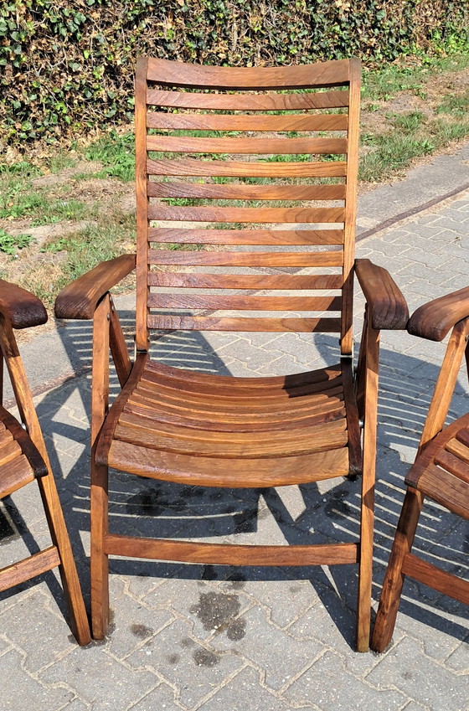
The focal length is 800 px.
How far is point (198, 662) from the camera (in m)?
2.326
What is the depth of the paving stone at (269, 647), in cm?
237.3
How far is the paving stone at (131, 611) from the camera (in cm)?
245.9
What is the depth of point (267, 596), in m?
2.562
